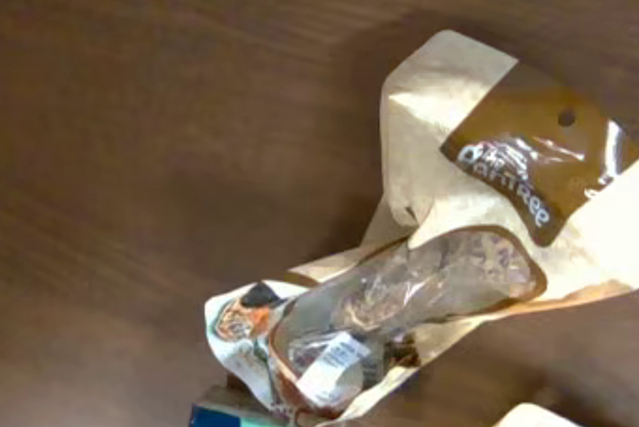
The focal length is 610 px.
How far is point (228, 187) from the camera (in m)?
0.343
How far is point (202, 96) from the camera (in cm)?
34.5
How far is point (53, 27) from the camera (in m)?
0.360
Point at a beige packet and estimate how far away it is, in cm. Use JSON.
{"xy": [538, 219], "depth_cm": 28.0}
